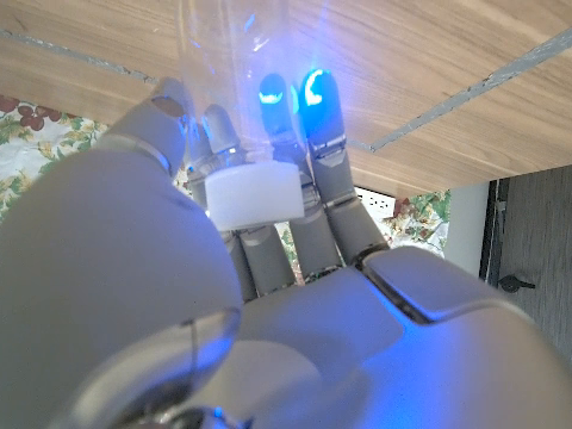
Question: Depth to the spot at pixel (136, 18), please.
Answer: About 26.4 centimeters.

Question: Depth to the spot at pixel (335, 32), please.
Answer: About 23.7 centimeters.

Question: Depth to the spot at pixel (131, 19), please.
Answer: About 26.6 centimeters.

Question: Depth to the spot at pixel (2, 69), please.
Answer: About 42.4 centimeters.

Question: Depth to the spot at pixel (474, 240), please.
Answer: About 189.7 centimeters.

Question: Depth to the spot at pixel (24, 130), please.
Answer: About 54.2 centimeters.

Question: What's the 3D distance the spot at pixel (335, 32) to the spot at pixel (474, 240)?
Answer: About 209.9 centimeters.

